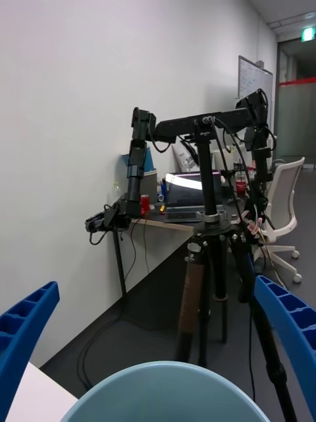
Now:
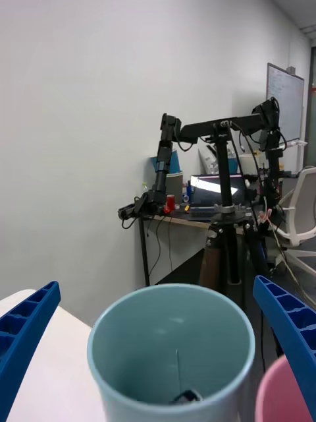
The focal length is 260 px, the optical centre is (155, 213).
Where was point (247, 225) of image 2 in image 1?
[234, 235]
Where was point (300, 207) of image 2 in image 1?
[276, 203]
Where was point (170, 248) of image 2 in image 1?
[146, 250]
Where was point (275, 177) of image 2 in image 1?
[263, 180]
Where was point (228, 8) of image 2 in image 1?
out of view
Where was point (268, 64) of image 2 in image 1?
[240, 57]
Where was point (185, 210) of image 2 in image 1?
[161, 211]
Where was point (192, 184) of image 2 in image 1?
[167, 182]
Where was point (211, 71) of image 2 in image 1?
[183, 63]
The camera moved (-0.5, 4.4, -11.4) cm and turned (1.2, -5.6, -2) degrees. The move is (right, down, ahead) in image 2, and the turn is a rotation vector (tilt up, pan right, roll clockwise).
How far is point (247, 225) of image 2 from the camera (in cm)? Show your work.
Match in image 1: (234, 235)
Lens distortion: small
Without the rotation = (234, 235) rotated by (-1.2, 5.6, 2) degrees = (262, 245)
Parallax in y = 245 - 225 = 20 px
Pixels from centre = 245 - 213 = 32 px
Depth = (focal length * move down - pixels from centre * move ahead) / parallax = (260 * 4.4 - 32 * (-11.4)) / 20 = (1144 - (-364.8)) / 20 = 1508.8 / 20 = 75.4 cm
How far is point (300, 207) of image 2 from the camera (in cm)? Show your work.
Match in image 1: (276, 203)
Lens distortion: small
Without the rotation = (276, 203) rotated by (-1.2, 5.6, 2) degrees = (309, 213)
Parallax in x = 309 - 300 = 9 px, too small to triangulate
Depth by eye ≈ 194.7 cm
